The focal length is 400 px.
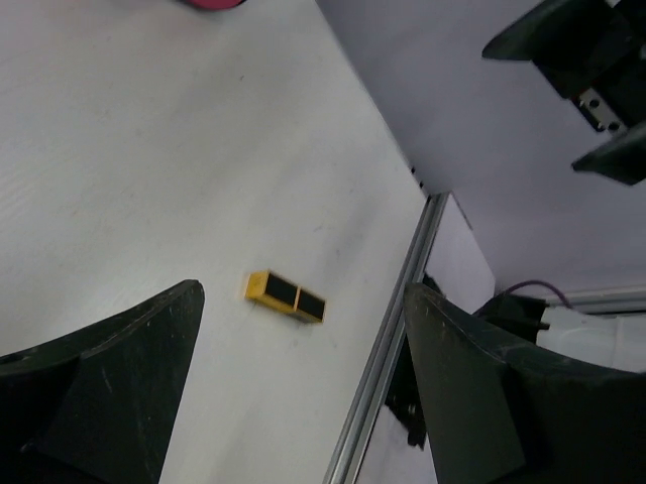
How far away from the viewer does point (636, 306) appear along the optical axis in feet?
1.996

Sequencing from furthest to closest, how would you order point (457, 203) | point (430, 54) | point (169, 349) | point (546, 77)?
point (457, 203)
point (430, 54)
point (546, 77)
point (169, 349)

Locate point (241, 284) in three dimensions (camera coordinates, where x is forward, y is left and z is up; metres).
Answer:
(0.326, 0.060, -0.032)

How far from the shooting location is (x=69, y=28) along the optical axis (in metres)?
0.260

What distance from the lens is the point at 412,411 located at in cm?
45.9

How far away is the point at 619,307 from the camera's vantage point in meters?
0.630

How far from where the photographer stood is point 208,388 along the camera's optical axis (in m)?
0.286

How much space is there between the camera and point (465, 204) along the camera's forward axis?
26.95 inches

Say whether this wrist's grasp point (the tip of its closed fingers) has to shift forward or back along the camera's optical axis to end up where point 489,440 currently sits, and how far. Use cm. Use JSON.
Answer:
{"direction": "back", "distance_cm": 7.5}

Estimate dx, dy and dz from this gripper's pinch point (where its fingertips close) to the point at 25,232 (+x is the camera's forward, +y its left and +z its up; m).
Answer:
(0.072, 0.158, 0.024)

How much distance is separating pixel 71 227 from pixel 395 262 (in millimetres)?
372

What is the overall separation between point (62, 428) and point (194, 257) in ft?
0.767

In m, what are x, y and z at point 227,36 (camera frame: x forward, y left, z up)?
(0.367, 0.082, 0.195)

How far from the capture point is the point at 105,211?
256 millimetres

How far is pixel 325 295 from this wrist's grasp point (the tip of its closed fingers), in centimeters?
25.4

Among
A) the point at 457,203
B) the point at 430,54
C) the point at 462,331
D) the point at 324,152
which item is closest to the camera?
the point at 462,331

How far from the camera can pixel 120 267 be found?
0.256m

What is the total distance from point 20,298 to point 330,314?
0.260 meters

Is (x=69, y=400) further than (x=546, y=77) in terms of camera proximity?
No

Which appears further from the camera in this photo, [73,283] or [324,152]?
[324,152]

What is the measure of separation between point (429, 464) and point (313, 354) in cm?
24.6

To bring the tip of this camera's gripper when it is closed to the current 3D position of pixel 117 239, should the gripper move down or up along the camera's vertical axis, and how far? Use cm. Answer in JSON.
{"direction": "up", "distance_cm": 2.1}

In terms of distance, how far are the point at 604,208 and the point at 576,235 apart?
6.5 centimetres

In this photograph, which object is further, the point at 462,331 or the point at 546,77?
the point at 546,77

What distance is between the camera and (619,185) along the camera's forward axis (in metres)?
0.555

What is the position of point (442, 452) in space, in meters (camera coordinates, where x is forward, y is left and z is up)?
(0.102, -0.033, -0.054)

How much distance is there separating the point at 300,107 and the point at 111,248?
258 mm
